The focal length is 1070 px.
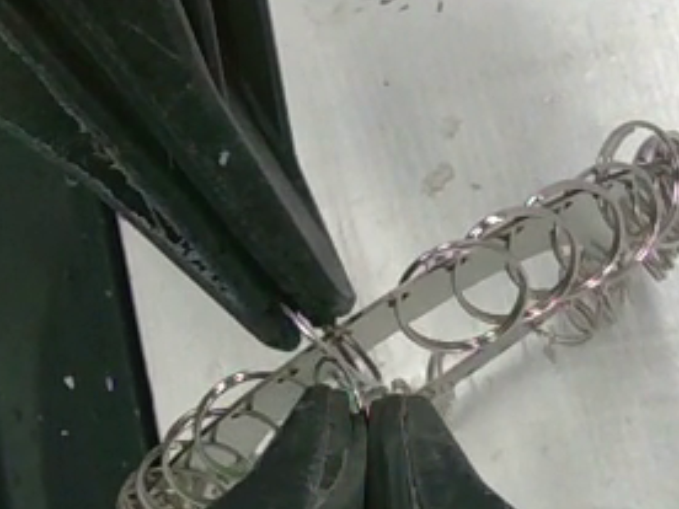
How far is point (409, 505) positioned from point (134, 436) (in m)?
0.26

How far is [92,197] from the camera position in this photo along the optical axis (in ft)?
1.20

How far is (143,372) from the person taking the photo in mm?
354

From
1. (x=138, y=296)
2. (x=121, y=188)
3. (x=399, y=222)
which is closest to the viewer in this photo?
(x=121, y=188)

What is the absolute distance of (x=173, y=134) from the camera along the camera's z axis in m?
0.14

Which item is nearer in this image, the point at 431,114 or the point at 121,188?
the point at 121,188

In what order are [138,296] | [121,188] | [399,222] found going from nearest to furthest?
[121,188]
[399,222]
[138,296]

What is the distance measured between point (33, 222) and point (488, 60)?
16.3 centimetres

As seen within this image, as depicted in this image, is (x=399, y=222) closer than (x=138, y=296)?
Yes

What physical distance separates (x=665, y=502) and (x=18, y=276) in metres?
0.22

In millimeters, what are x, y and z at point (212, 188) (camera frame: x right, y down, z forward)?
(-17, -9, 148)

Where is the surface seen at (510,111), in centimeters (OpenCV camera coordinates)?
(5.3, -4.4, 33.0)

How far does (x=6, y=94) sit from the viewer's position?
0.463 ft

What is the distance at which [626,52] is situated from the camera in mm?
323

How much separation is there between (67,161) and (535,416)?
202 millimetres

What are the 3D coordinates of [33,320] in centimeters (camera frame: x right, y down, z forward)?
(-10.3, 2.3, 36.5)

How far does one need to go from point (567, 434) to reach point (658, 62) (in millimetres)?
115

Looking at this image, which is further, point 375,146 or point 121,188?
point 375,146

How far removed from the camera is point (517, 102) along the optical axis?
33.0cm

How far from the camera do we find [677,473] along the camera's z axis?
11.78 inches

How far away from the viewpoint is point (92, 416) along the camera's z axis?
355 mm

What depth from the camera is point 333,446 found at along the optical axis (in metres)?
0.12

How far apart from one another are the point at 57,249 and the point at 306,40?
110 millimetres
